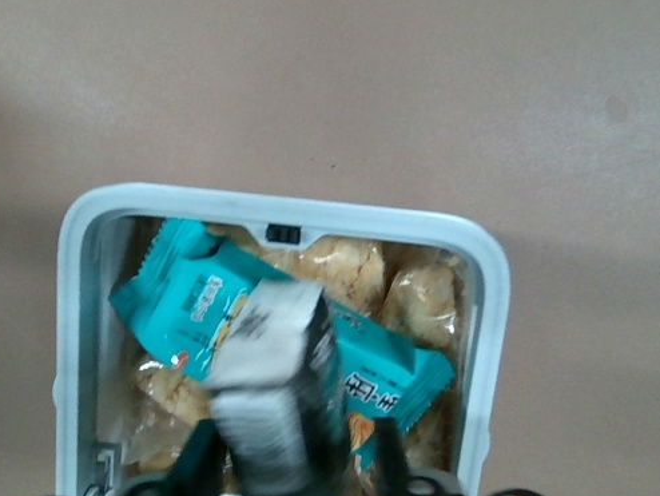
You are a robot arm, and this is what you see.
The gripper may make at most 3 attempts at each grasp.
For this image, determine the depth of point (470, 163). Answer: approx. 0.276 meters
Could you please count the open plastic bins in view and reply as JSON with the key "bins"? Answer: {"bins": 1}
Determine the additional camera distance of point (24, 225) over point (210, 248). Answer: approx. 0.107 meters
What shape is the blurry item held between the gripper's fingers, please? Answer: Box-shaped.
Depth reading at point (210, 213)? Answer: approx. 0.172 meters
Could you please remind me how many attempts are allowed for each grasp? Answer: At most 3 attempts are allowed for each grasp.
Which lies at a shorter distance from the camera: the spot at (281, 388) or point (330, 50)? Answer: the spot at (281, 388)
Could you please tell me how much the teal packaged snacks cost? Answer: Can't tell from the photo.
